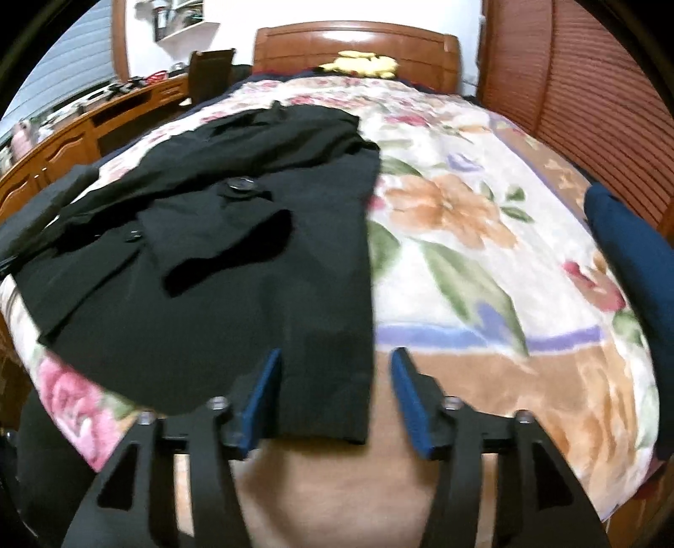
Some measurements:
<question>Distance of pixel 222,444 from the lens?</question>
<answer>6.0 centimetres</answer>
<question>Distance from camera: which is greater, the coat at 253,253 or pixel 490,206?</question>
<answer>pixel 490,206</answer>
<question>How far back from the lens is pixel 250,361?</question>
<answer>12.4 centimetres</answer>
<question>how far away is pixel 333,450 from the camera in this shot</question>
<answer>10.0 centimetres</answer>
<question>What's the range from the camera to pixel 231,414?</question>
<answer>7.2 centimetres</answer>
